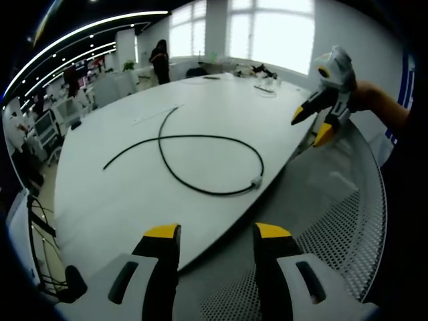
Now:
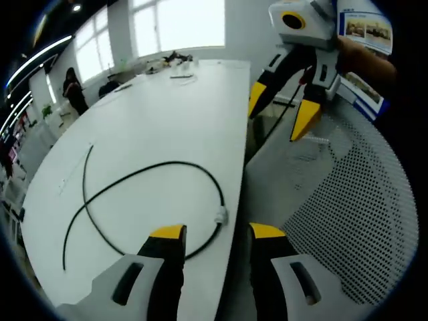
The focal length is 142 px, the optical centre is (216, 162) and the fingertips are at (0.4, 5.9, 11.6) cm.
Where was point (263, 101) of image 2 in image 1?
[299, 117]
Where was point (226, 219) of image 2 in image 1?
[259, 185]
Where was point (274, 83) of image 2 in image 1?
[308, 109]
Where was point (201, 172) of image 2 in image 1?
[254, 153]
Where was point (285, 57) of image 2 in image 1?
[319, 94]
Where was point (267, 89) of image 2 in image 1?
[303, 111]
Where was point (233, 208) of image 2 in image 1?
[267, 181]
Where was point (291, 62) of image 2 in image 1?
[324, 98]
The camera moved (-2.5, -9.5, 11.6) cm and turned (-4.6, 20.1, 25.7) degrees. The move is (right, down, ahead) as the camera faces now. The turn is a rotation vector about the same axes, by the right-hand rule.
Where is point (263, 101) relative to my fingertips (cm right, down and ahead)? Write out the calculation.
In image 1: (299, 117)
Lens distortion: too large to triangulate
Depth by eye ≈ 16.6 cm
Right of the camera ≈ 6.1 cm
Down from the camera ≈ -7.9 cm
From the fingertips = (right, down, depth) − fingertips = (6.1, -7.9, 16.6) − (0.4, 5.9, 11.6) = (5.7, -13.8, 5.0) cm
If I closed now, would that point be between the fingertips? no
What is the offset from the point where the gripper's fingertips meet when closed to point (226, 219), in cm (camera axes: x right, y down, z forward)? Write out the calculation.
In image 1: (259, 185)
Lens distortion: small
Corrected for the turn = (259, 185) rotated by (4.6, -20.1, -25.7) degrees = (212, 164)
Shift in y = 164 − 219 = -55 px
Pixels from centre = 164 − 162 = 2 px
Depth = (focal length × move down − pixels from centre × move ahead) / shift = (142 × (-9.5) − 2 × 11.6) / (-55) = (-1349 − 23.2) / (-55) = -1372.2 / (-55) = 24.9 cm
Right of the camera ≈ 1.9 cm
Down from the camera ≈ 10.6 cm
From the fingertips = (right, down, depth) − fingertips = (1.9, 10.6, 24.9) − (0.4, 5.9, 11.6) = (1.5, 4.7, 13.3) cm
If I closed now, would that point be between the fingertips? no
